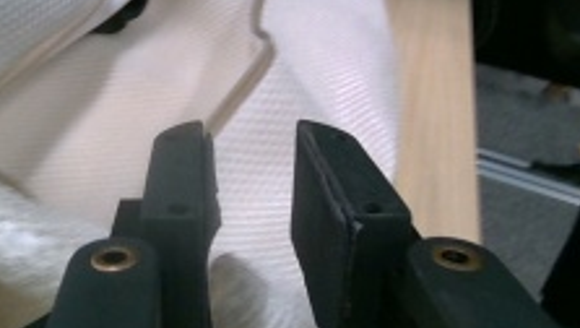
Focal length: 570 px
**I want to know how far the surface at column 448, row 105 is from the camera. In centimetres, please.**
30.7

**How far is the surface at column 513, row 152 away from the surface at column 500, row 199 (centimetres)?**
16.4

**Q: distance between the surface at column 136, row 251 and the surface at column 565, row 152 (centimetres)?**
148.1

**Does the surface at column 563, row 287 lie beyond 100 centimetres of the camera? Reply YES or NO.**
NO

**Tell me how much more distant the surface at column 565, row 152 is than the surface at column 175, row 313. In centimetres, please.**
132.9

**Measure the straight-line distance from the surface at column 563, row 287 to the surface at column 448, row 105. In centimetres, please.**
22.4

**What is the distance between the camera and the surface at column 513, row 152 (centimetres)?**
135.6

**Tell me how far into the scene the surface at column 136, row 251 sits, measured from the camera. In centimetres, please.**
7.0

